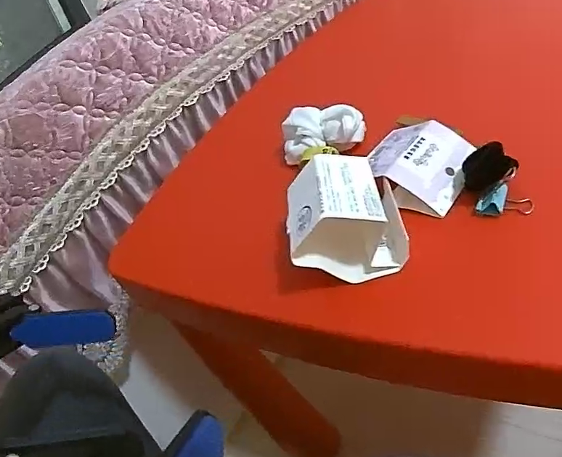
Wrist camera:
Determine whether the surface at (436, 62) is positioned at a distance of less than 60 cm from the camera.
Yes.
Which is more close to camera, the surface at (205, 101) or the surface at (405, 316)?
The surface at (405, 316).
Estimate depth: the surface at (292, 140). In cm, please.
35.9 cm.
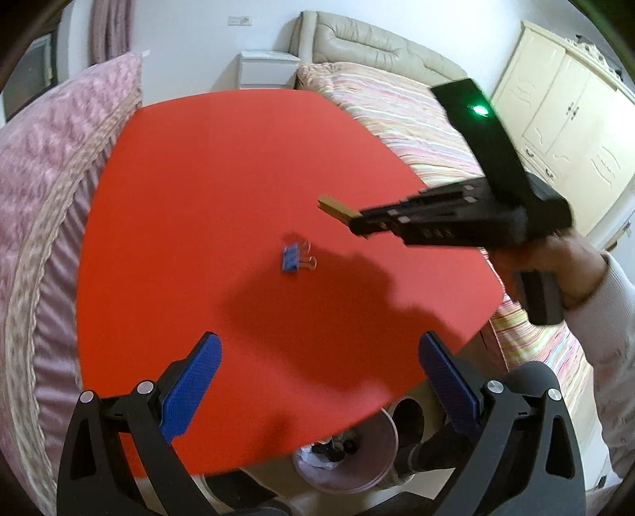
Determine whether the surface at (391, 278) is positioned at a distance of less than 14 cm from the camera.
No.
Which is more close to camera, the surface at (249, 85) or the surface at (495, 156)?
The surface at (495, 156).
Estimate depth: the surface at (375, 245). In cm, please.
27.5 cm.
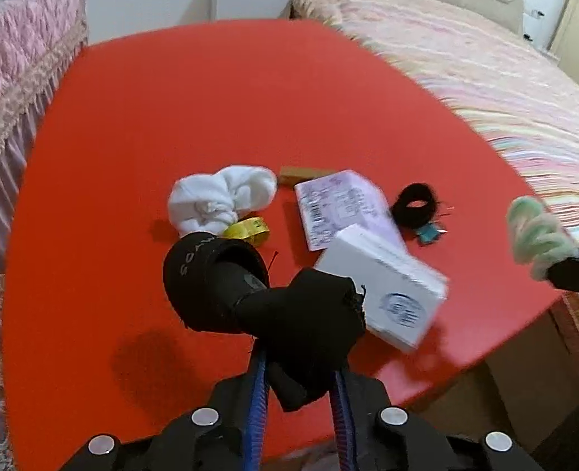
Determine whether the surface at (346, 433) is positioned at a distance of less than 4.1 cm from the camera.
No.
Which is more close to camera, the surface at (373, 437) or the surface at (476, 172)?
The surface at (373, 437).
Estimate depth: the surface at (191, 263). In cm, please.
12.3 cm.
